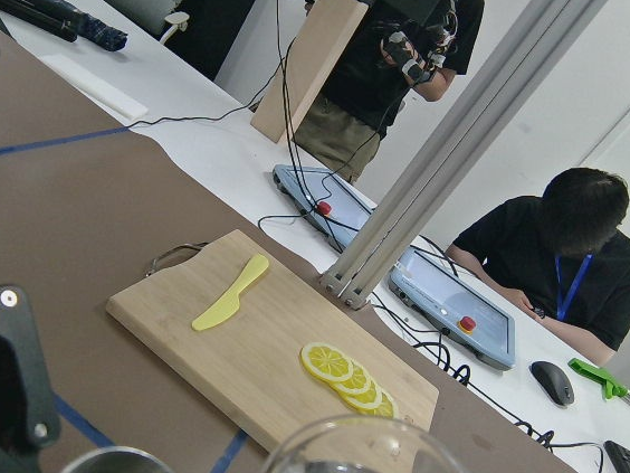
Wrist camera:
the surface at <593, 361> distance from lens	145 cm
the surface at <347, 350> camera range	60 cm
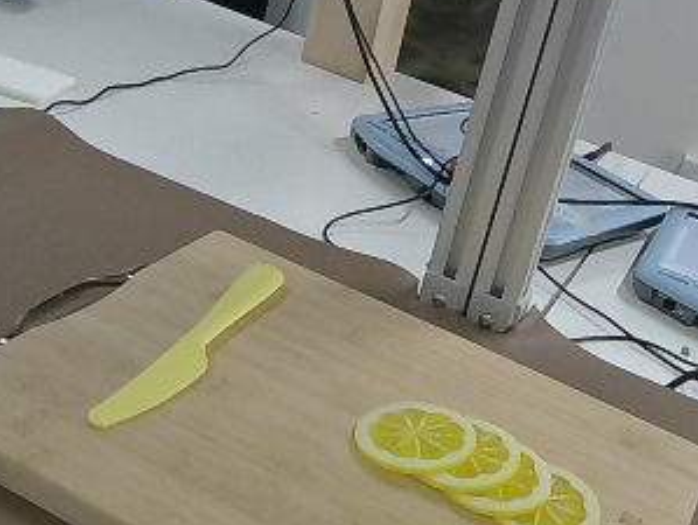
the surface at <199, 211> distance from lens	75 cm
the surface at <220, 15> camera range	149 cm
